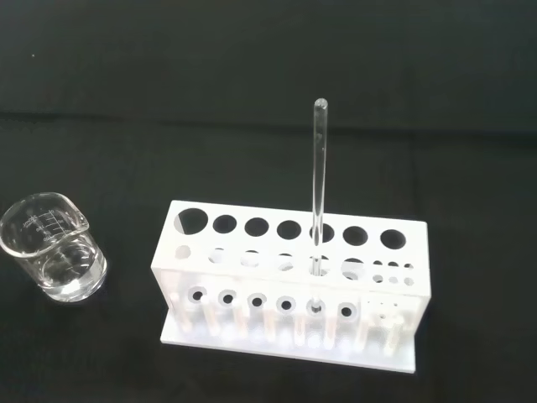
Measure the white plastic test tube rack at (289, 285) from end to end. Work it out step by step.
Real size ≈ 22.8 cm
Edge pixels: (151, 265), (430, 299)
Size in the image = √((430 − 151)² + (299 − 265)²) = 281 px
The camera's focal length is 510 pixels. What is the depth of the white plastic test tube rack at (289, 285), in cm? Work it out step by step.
Distance from the camera = focal length × real size ÷ size in the image = 510 × 22.8 ÷ 281 = 41.4 cm
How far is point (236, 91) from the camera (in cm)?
68.9
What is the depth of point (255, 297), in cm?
48.6
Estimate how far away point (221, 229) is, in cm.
46.5
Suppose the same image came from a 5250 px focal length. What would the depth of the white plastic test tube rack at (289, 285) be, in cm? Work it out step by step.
Distance from the camera = focal length × real size ÷ size in the image = 5250 × 22.8 ÷ 281 = 426.0 cm
